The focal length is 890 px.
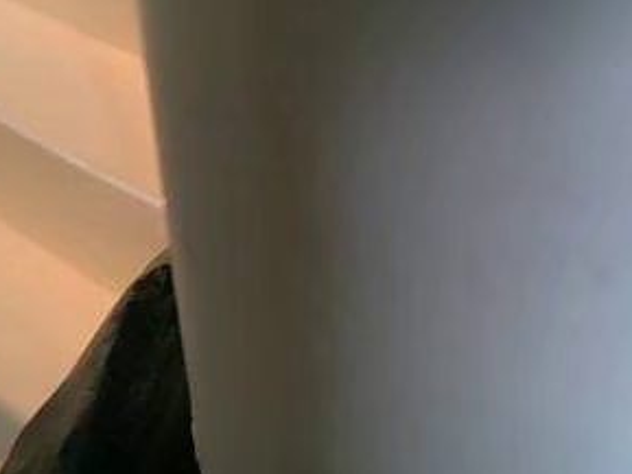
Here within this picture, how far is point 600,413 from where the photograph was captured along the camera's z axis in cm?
5.1

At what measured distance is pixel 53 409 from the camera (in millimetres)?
66

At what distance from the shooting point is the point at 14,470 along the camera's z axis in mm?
64

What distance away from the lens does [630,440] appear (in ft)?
0.170

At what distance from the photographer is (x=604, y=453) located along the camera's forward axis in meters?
0.052

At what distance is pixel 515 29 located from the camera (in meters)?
0.045

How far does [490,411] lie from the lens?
5.2 centimetres
